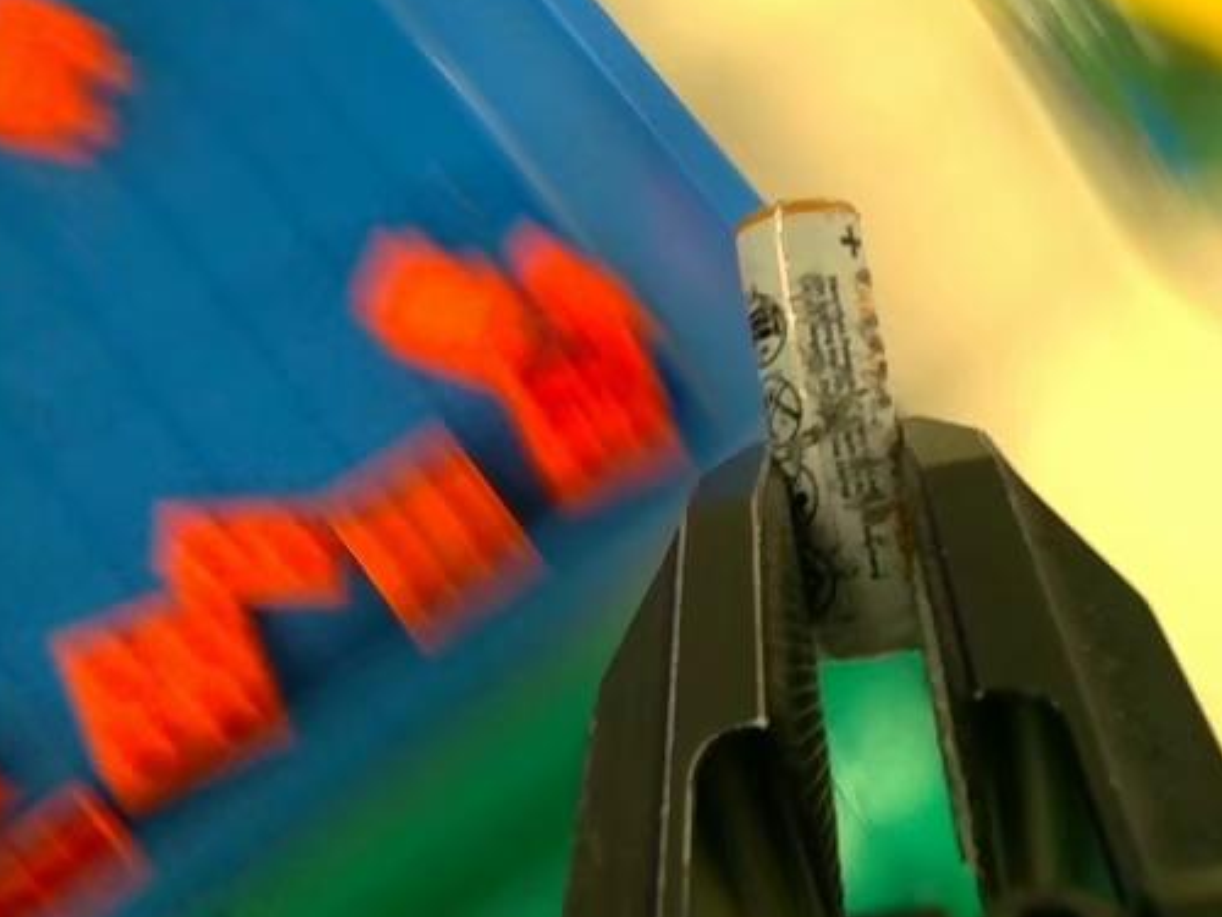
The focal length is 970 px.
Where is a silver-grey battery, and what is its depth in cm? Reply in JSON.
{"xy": [837, 443], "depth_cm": 9.3}
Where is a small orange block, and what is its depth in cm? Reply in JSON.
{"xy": [50, 67], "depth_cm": 20.6}
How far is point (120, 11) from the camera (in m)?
0.213
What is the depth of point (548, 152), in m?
0.223
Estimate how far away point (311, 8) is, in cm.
22.8
